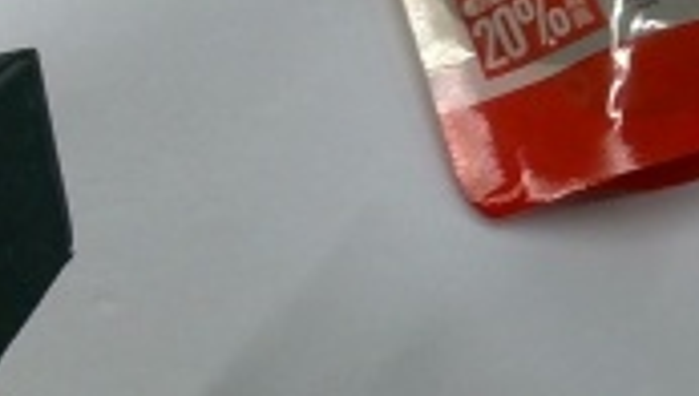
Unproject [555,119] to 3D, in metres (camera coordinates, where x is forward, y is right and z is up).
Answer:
(0.146, 0.035, 0.013)

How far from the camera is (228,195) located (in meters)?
0.155

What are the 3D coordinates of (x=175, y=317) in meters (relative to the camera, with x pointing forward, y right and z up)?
(0.145, -0.027, -0.019)

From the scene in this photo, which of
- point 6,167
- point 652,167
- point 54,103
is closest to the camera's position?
point 6,167

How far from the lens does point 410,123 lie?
0.524ft

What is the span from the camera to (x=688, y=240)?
0.148m

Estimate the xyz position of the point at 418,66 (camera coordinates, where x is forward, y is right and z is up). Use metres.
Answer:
(0.166, 0.013, 0.025)

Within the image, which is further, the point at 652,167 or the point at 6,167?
the point at 652,167

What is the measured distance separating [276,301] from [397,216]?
2.5 cm

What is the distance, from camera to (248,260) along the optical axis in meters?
0.149

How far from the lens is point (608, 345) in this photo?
140 mm

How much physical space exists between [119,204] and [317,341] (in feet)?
0.139

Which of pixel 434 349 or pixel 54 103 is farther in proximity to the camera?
pixel 54 103

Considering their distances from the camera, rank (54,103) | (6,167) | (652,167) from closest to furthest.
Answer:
(6,167) → (652,167) → (54,103)

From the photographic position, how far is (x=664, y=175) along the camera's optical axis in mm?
152

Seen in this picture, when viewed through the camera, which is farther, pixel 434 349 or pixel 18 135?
pixel 434 349

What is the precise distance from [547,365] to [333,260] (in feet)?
0.126

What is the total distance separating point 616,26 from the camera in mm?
146

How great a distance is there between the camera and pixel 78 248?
0.496 feet

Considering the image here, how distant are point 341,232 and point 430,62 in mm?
35

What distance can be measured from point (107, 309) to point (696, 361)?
9.5cm

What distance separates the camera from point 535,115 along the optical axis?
0.148 metres

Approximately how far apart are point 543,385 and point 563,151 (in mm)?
38
